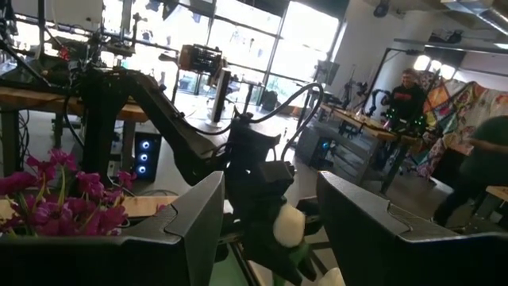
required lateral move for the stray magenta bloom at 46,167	left
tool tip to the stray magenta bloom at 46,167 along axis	18 centimetres
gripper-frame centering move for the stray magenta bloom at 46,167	left by 26 centimetres, down by 9 centimetres
